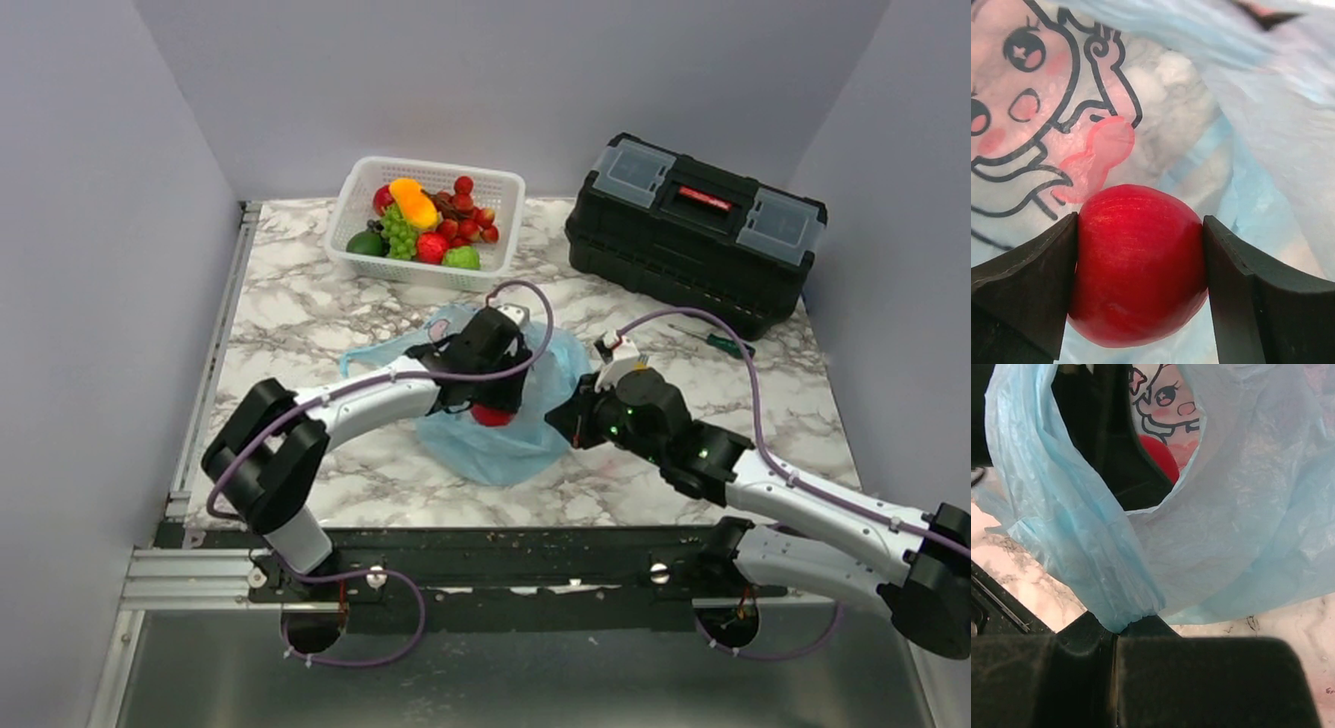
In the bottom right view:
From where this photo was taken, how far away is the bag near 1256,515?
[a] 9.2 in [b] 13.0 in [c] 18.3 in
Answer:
a
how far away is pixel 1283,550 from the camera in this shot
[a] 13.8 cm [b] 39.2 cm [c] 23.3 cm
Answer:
c
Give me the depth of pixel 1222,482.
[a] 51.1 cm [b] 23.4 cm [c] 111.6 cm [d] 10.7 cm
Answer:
b
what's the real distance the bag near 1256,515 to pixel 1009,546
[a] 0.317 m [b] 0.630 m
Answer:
a
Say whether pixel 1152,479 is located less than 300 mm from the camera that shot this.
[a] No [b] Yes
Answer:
b
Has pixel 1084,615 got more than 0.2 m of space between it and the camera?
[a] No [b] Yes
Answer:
a
